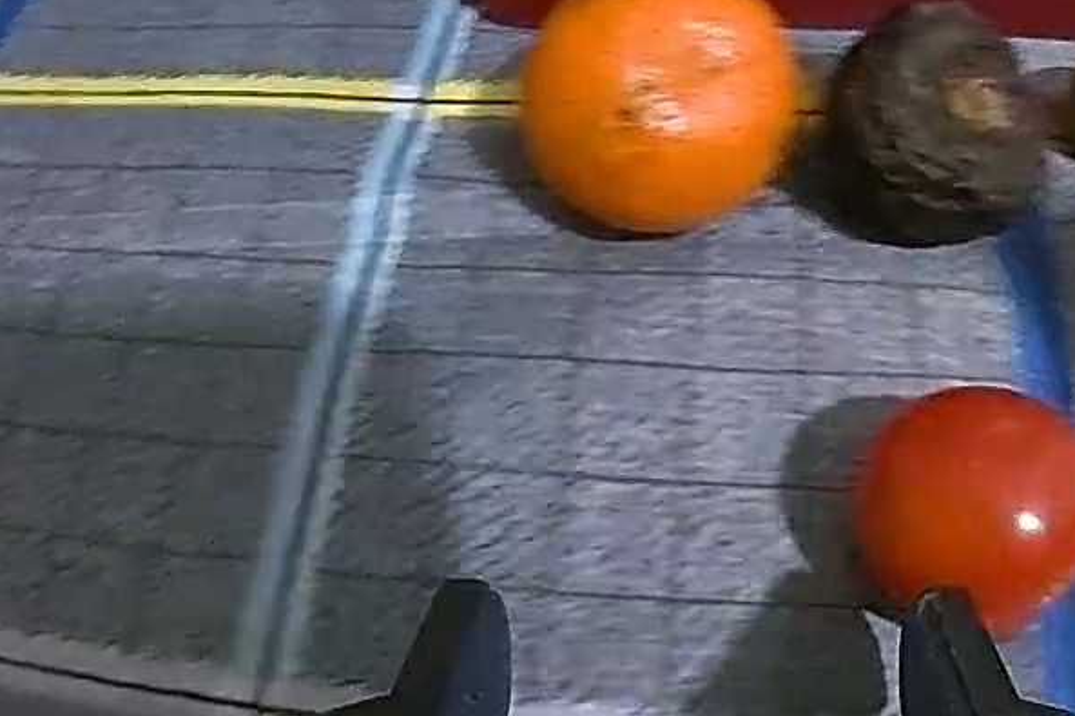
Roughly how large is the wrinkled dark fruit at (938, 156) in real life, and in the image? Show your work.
True span ~ 3.7 cm
Opposite edges: (938, 0), (938, 243)
Span in the image = 243 - 0 = 243 px
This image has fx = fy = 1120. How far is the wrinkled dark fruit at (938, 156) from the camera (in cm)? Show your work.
Distance = focal length * true span / span in the image = 1120 * 3.7 / 243 = 17.1 cm
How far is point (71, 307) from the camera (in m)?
0.161
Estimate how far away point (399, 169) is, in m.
0.180
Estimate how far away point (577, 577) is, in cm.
14.1
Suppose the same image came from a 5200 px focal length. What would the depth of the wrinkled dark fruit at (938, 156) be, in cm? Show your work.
Distance = focal length * true span / span in the image = 5200 * 3.7 / 243 = 79.2 cm
